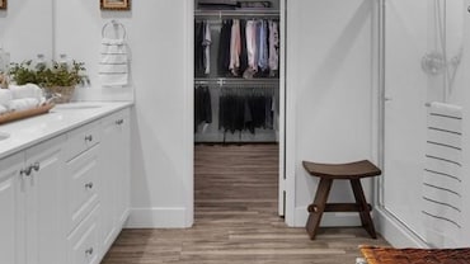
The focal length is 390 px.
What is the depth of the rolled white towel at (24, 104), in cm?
198.1
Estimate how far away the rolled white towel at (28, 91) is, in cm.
227.9
